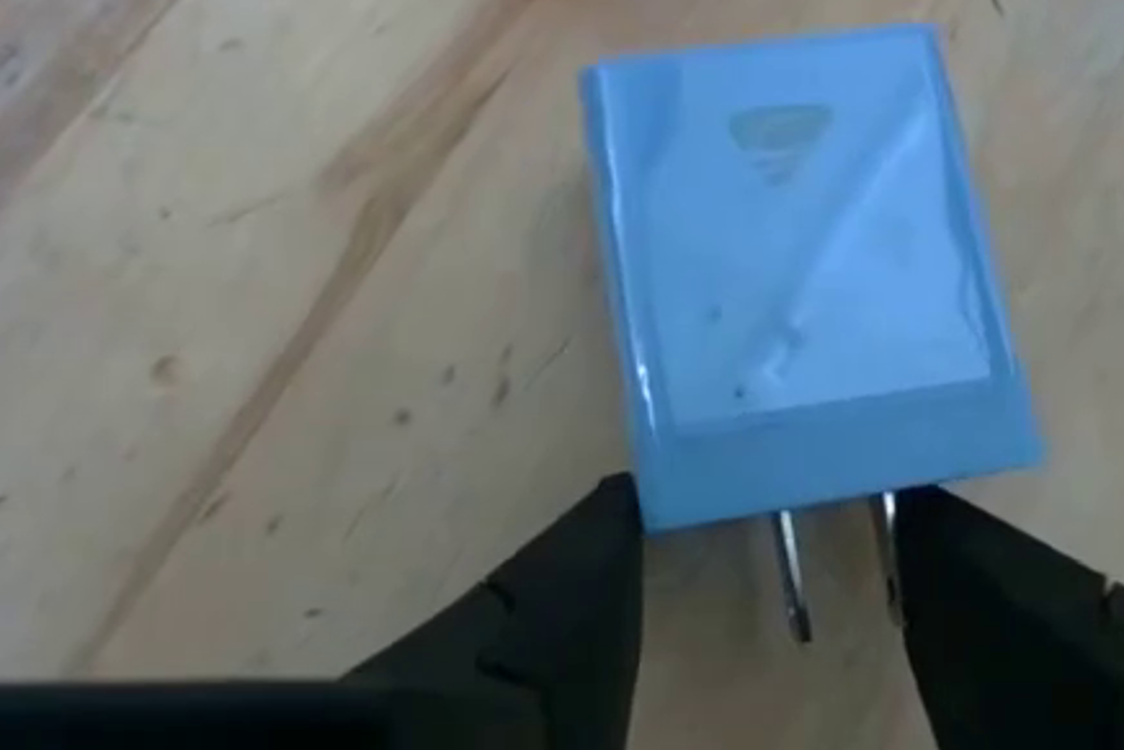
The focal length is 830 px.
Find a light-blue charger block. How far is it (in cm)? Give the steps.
Pixel: (826, 387)
Edge pixels: (765, 42), (845, 499)
Apparent span = √((845 − 765)² + (499 − 42)²) = 464 px
Physical span ≈ 5.1 cm
Distance from the camera = focal length × physical span / apparent span = 830 × 5.1 / 464 = 9.1 cm
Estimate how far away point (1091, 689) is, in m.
0.060
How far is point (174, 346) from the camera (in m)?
0.112
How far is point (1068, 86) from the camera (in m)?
0.136
